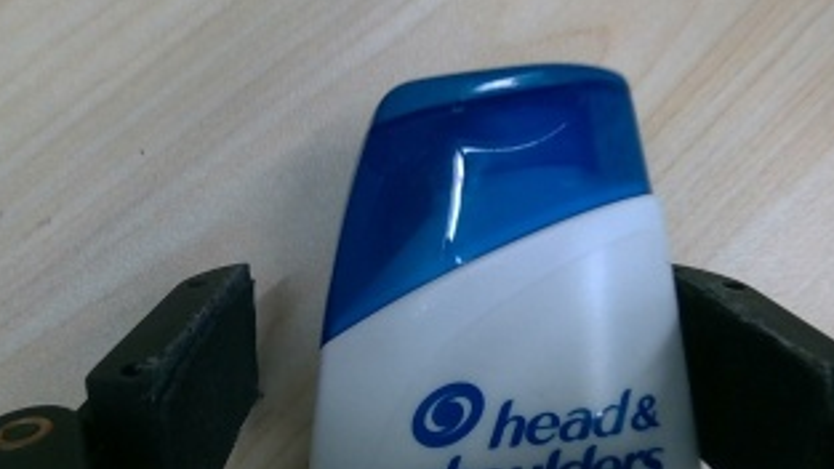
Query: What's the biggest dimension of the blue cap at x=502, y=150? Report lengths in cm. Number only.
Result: 4.6
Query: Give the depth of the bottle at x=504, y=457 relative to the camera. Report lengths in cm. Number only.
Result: 7.4
